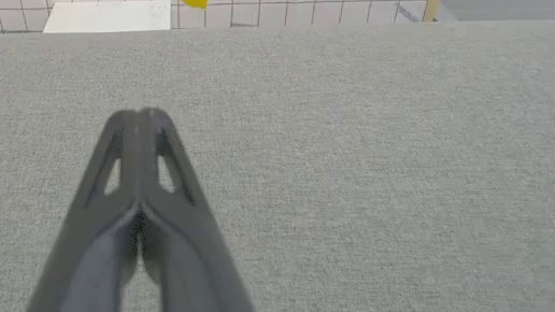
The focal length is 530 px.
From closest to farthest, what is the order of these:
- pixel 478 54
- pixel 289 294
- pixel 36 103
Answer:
pixel 289 294, pixel 36 103, pixel 478 54

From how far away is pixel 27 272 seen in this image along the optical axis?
245mm

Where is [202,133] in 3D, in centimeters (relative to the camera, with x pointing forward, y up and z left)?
(33.1, 1.4, 4.6)

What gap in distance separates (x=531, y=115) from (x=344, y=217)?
0.510ft

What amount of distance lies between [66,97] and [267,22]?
67.0cm

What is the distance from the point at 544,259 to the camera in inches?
11.50

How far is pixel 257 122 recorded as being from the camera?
345 mm

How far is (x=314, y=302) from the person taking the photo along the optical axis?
0.844 ft

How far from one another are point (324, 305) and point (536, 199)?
0.441 feet

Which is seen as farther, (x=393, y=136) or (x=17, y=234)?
(x=393, y=136)

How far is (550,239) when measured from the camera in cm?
30.1

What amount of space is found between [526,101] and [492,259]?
145 millimetres

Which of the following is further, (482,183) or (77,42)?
(77,42)

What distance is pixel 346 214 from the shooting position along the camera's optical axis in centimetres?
29.6

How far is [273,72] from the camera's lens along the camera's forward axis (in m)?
0.392

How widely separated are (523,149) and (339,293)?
0.510ft

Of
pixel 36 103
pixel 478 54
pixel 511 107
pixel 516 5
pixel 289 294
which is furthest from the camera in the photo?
pixel 516 5

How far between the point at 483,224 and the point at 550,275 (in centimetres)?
3.4

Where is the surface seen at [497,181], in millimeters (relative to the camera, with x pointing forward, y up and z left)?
(328, -11, -113)

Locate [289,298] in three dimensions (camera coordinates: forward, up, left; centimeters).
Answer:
(25.6, -6.3, -0.4)

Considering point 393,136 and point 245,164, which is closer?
point 245,164

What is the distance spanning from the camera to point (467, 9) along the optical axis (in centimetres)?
122.2

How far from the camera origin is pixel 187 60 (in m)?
0.400
